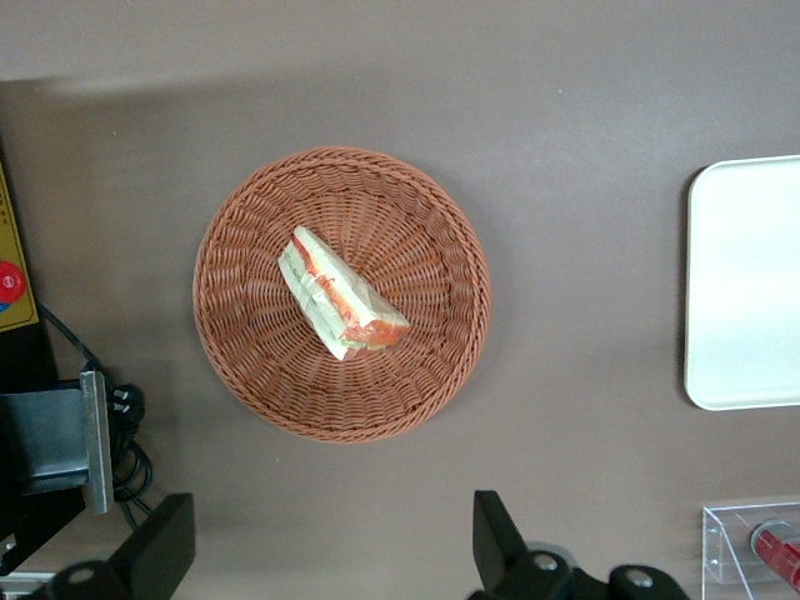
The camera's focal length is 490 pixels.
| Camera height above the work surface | 523 millimeters |
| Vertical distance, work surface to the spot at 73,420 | 66 millimeters |
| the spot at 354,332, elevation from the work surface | 125 millimeters |
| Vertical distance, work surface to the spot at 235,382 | 54 millimeters |
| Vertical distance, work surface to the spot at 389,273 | 16 millimeters |
